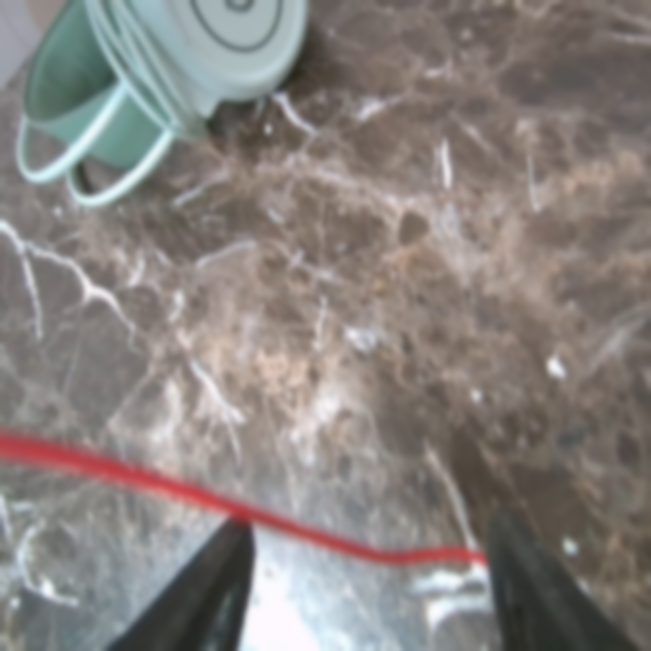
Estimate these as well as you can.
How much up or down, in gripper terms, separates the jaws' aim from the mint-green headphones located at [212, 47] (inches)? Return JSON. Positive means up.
{"up_in": 4.8}
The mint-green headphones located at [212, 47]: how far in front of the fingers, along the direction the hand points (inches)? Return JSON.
{"estimate_in": 6.7}
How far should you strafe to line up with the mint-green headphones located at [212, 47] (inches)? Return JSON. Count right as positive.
{"right_in": -3.2}
